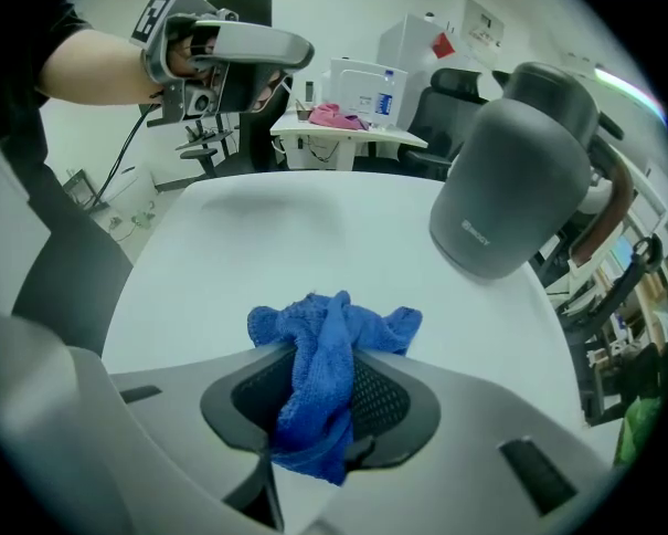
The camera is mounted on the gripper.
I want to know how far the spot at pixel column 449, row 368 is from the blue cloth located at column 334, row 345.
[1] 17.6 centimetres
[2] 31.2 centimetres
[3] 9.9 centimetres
[3]
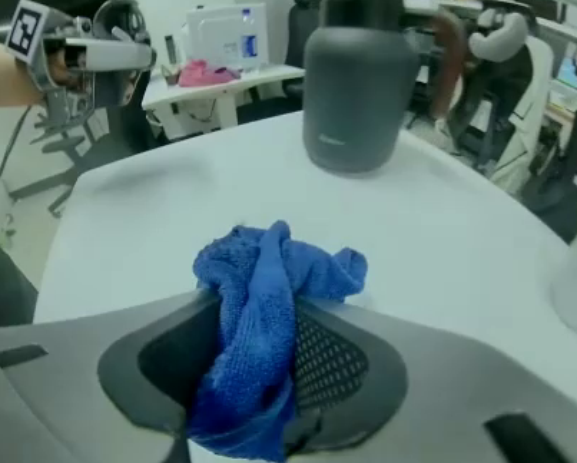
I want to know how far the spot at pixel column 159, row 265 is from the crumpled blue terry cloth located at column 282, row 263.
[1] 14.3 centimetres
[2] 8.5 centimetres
[1]
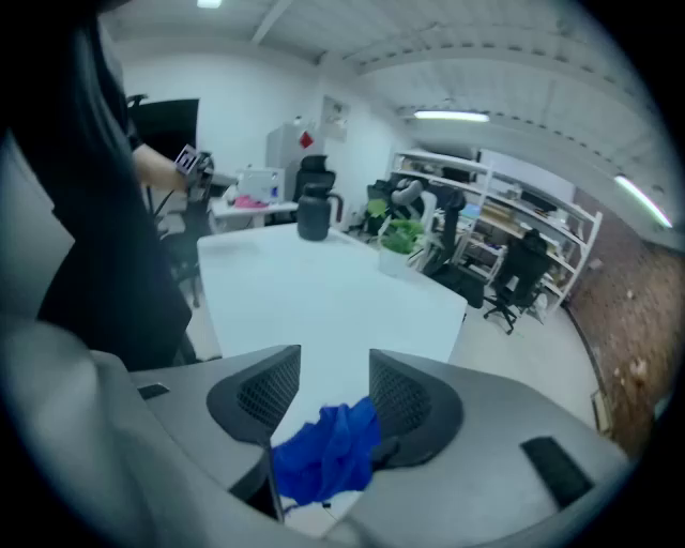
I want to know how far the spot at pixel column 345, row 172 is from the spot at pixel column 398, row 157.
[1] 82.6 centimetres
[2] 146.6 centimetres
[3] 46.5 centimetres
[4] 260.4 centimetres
[2]
